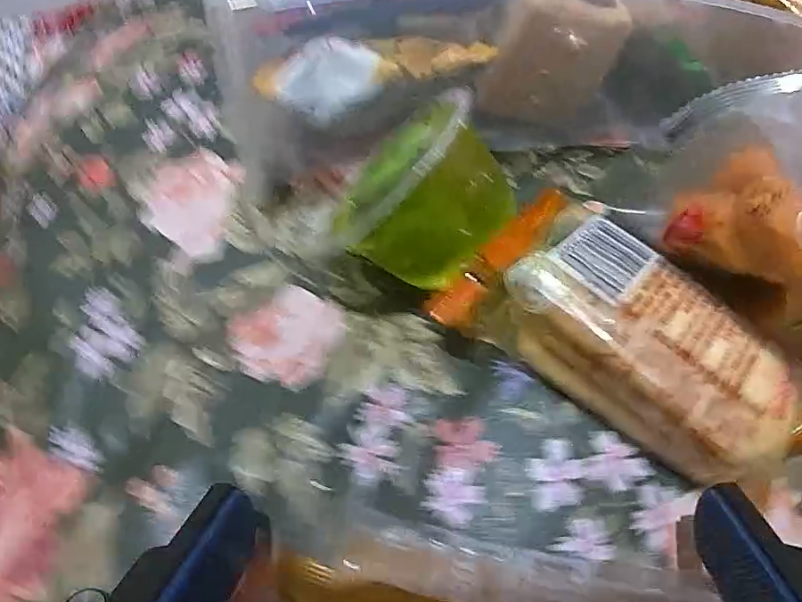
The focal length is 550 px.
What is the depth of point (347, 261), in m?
0.164
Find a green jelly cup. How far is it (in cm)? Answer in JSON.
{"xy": [431, 194], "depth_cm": 13.0}
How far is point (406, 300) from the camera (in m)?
0.156
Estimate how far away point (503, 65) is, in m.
0.161
